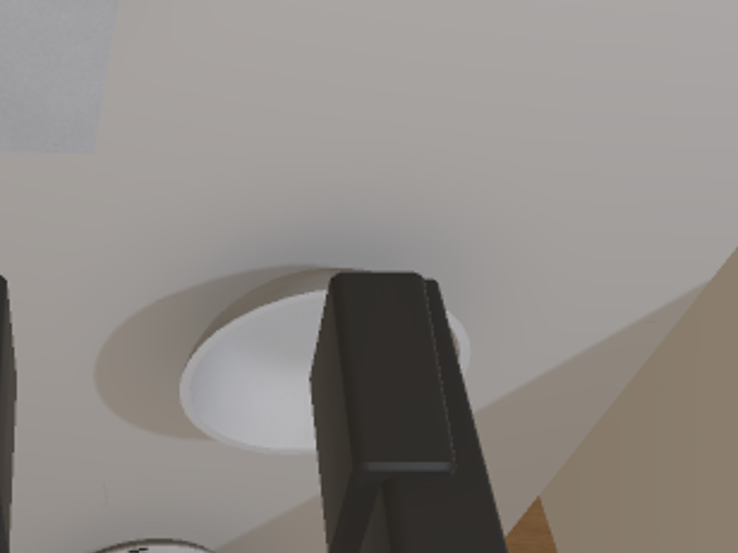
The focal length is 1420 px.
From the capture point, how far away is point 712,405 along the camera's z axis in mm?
863

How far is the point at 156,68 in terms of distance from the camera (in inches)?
13.20

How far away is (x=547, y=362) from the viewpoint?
1.555ft

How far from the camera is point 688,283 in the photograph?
45.3 centimetres

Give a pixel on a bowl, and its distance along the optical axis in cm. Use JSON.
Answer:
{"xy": [267, 367], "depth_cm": 43.7}

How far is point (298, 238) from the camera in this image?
1.306ft

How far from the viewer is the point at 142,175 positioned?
1.196 ft
